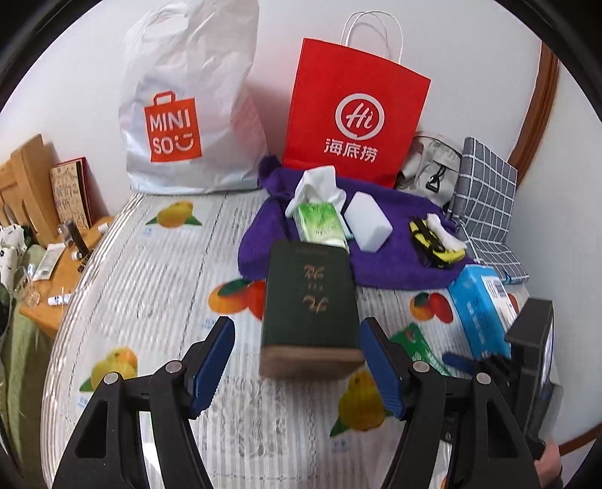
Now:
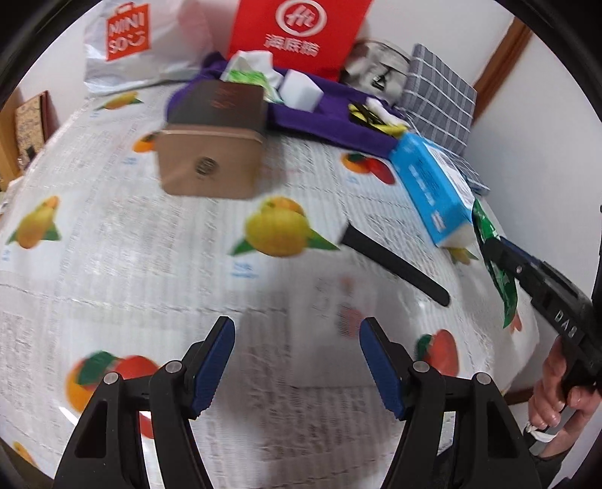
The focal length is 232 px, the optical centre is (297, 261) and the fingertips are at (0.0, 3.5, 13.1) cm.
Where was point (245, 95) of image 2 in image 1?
[333, 273]
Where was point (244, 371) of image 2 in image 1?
out of view
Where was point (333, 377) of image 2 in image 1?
out of view
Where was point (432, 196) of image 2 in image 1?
[484, 335]
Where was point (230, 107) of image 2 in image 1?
[326, 306]
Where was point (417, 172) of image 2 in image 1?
[473, 310]
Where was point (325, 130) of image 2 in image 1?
[398, 282]
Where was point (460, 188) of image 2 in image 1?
[506, 320]
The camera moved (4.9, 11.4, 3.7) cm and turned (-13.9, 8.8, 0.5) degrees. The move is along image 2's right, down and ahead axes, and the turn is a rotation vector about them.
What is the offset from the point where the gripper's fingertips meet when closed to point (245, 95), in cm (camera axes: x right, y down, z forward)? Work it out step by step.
In image 1: (333, 273)
Lens distortion: too large to triangulate
Estimated depth ≈ 16.7 cm
Right of the camera ≈ -4.7 cm
Down from the camera ≈ -15.1 cm
Offset = (right, down, depth) - fingertips = (-4.7, -15.1, 16.7) - (0.0, 3.5, 13.1) = (-4.7, -18.6, 3.6) cm
Between the fingers? no
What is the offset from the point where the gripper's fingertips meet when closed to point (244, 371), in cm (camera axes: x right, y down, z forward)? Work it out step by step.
In image 1: out of view, so can't triangulate
Estimated depth ≈ 12.5 cm
Right of the camera ≈ -3.1 cm
Down from the camera ≈ 6.6 cm
Offset = (right, down, depth) - fingertips = (-3.1, 6.6, 12.5) - (0.0, 3.5, 13.1) = (-3.1, 3.1, -0.6) cm
Between the fingers? no
